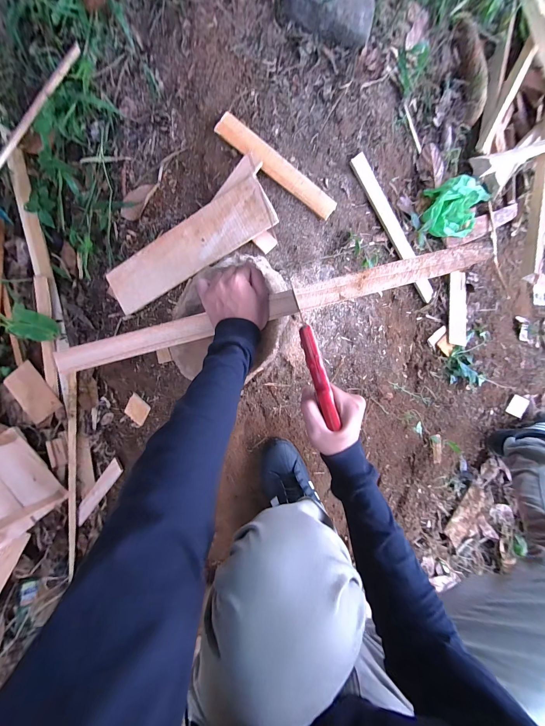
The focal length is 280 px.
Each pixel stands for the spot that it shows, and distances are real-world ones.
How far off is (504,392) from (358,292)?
690 mm

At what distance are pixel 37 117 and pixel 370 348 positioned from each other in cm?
86.0

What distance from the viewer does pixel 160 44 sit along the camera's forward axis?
544mm

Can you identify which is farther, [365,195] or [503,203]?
[503,203]

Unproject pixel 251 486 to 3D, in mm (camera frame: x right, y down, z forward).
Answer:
(-48, 281, 639)

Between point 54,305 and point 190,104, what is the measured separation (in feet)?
1.89

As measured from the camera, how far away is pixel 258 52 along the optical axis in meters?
0.56

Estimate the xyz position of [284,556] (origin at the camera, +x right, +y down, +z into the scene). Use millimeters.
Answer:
(9, 145, 209)

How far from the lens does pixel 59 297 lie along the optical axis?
0.74 metres

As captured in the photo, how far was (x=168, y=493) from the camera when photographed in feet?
0.67

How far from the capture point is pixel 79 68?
55.9 cm

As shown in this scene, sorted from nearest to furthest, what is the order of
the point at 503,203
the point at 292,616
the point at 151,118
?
the point at 292,616, the point at 151,118, the point at 503,203

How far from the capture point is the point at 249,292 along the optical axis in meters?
0.39

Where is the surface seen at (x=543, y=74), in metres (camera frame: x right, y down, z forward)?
(0.759, -0.808, 0.784)

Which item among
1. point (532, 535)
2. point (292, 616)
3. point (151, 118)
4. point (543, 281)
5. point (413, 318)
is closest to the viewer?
point (292, 616)

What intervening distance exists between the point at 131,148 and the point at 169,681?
812 mm

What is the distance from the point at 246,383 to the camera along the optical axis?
59.7 cm

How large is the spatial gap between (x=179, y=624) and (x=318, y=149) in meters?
0.77

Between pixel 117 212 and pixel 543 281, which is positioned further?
pixel 543 281

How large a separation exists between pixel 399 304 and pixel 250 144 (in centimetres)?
49.7

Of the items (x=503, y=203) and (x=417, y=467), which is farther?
(x=503, y=203)

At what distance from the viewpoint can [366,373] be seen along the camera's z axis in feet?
2.09

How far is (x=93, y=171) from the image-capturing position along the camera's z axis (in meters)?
0.63
